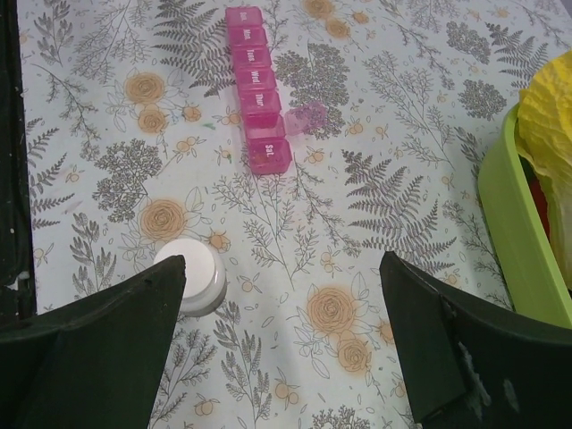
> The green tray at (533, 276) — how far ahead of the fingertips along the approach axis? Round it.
about 7 cm
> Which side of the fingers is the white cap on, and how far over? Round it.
left 5 cm
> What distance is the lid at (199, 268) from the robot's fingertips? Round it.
about 9 cm
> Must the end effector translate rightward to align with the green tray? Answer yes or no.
yes
